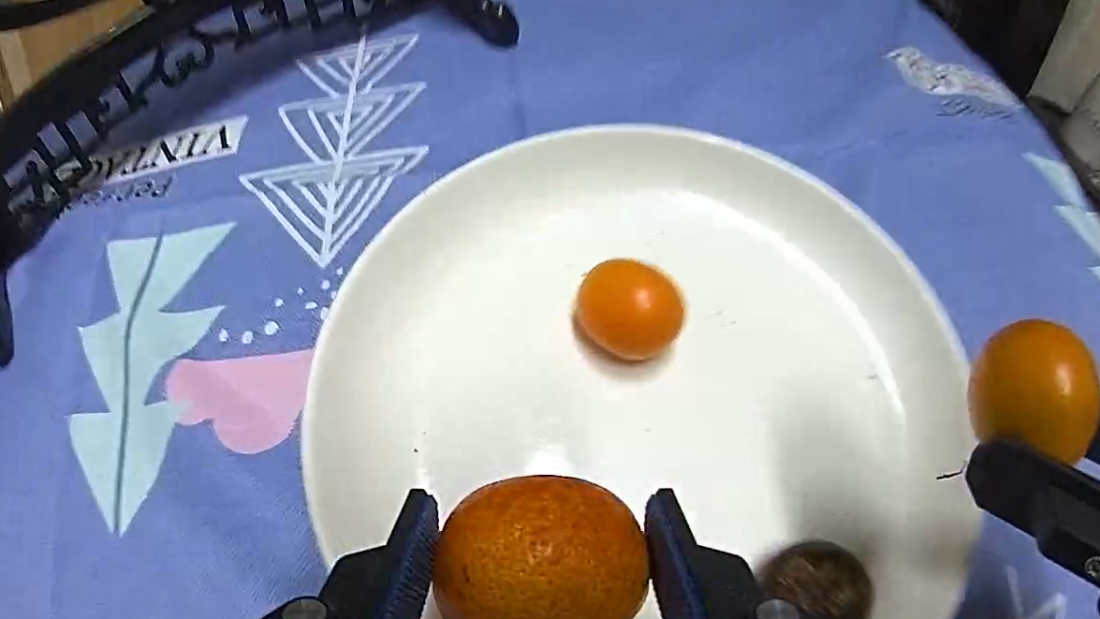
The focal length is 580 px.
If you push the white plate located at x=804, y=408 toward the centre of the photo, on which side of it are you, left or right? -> right
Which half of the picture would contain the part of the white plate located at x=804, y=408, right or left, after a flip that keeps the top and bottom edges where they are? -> left
